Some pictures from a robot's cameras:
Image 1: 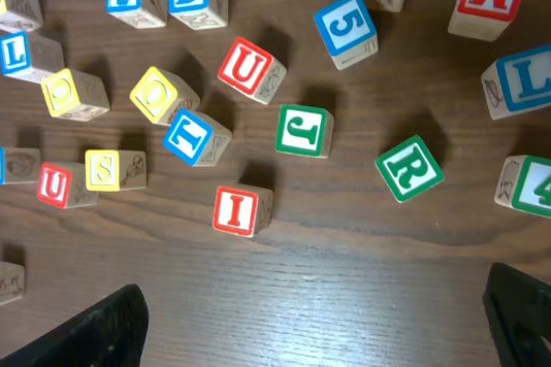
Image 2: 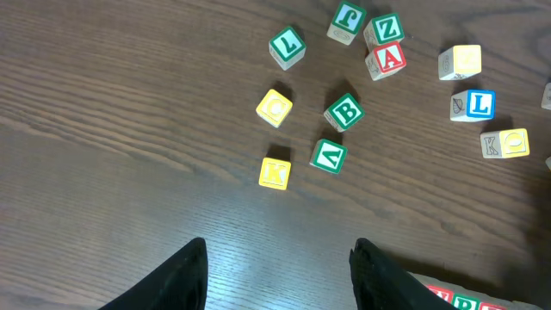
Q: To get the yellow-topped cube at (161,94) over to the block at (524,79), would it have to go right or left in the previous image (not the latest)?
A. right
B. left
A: A
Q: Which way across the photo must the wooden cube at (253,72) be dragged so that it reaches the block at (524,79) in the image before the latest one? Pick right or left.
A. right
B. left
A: A
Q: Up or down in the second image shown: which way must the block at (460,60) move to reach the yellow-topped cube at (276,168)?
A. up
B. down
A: B
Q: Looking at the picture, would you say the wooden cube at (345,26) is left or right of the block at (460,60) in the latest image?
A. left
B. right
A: A
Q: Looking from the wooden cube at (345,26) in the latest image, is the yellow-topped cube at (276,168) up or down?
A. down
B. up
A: A
